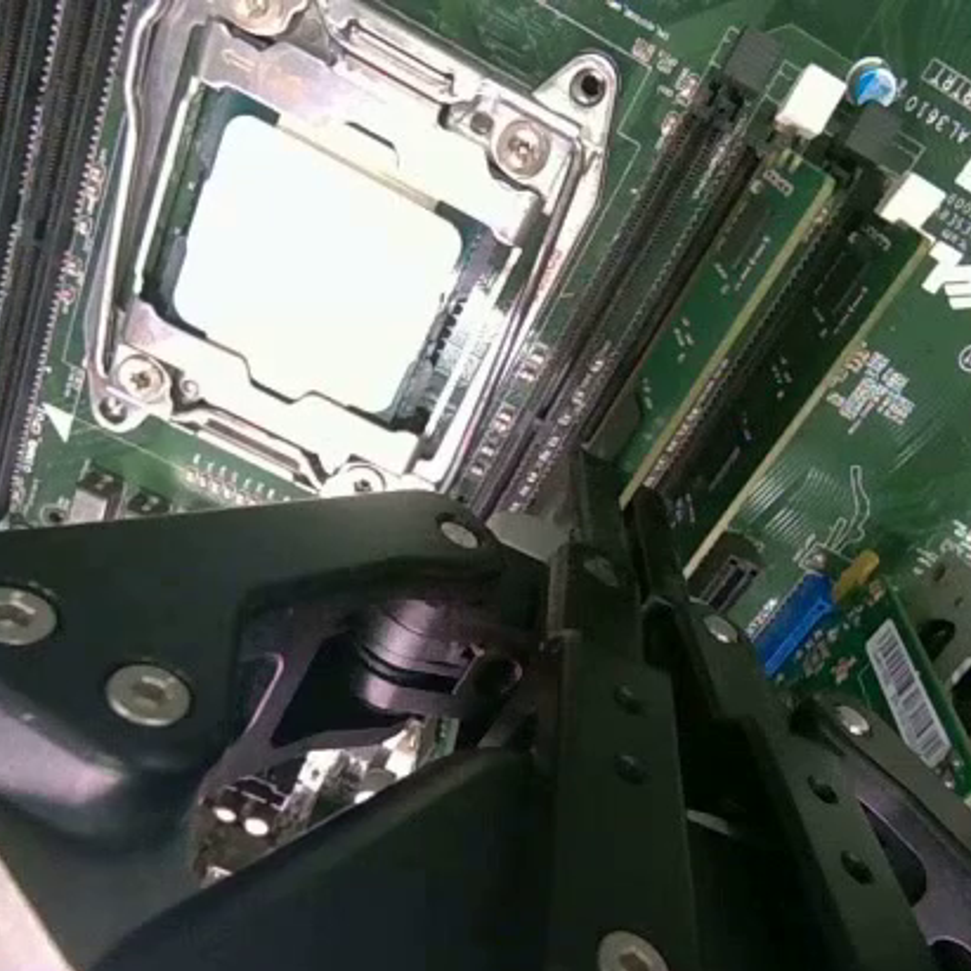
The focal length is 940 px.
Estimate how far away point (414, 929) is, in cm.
6.9
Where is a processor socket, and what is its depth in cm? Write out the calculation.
Position in the image: (350, 249)
Edges: (122, 200), (549, 294)
Span in pixels = sqrt((549 - 122)**2 + (294 - 200)**2) = 437 px
Actual span ~ 7.6 cm
Distance from the camera = focal length * actual span / span in pixels = 940 * 7.6 / 437 = 16.3 cm
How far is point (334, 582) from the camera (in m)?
0.098
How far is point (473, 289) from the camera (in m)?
0.164
